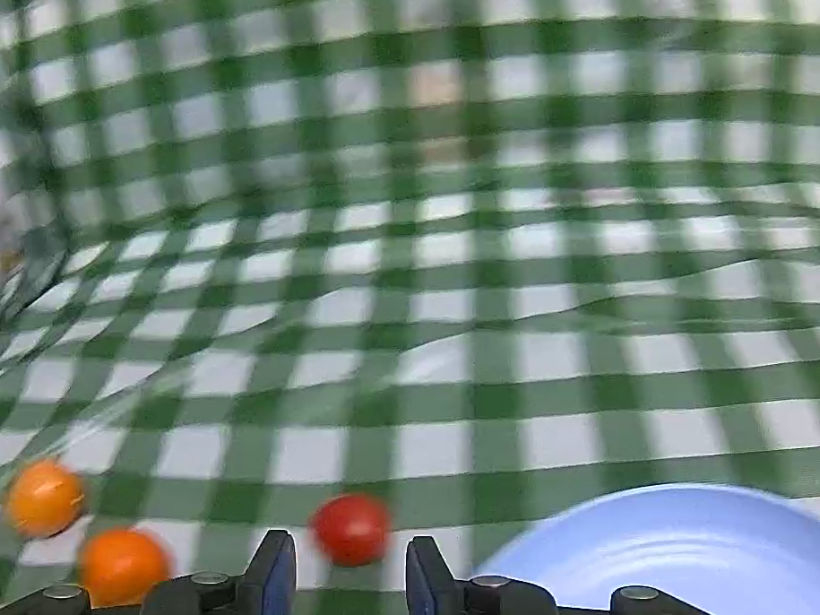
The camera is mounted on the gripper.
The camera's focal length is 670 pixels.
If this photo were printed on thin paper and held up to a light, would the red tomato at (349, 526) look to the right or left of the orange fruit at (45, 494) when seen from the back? Left.
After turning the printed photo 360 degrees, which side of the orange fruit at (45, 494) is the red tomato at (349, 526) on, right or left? Right.
